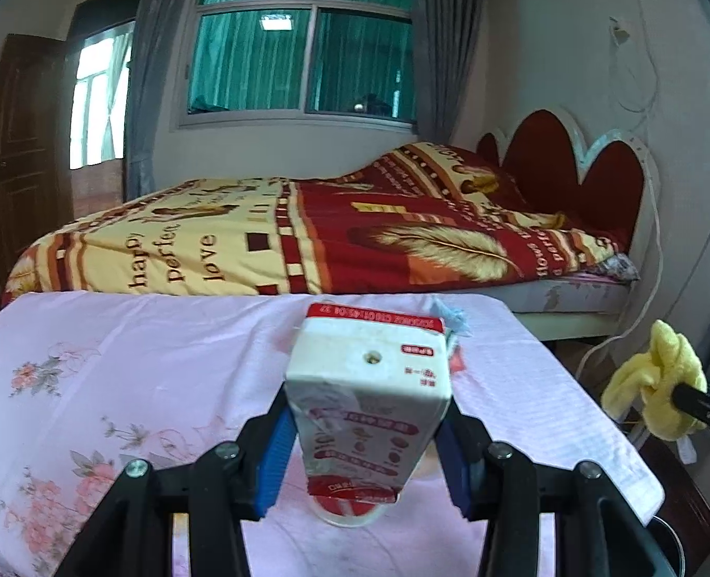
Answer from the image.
true distance the pink-covered table at <112, 370> to the white-and-red milk carton at <369, 396>: 1.4 ft
distance point <533, 198> to point <217, 109>: 6.5 ft
point <523, 155> to point <132, 382> dist: 5.9 ft
the pink-covered table at <112, 370> depth (from camera): 1.1 ft
nearer item, point <217, 109> vs the white-and-red milk carton at <369, 396>: the white-and-red milk carton at <369, 396>
point <427, 180> observed depth: 4.8 ft
point <302, 470> distance from viewpoint: 0.8 ft
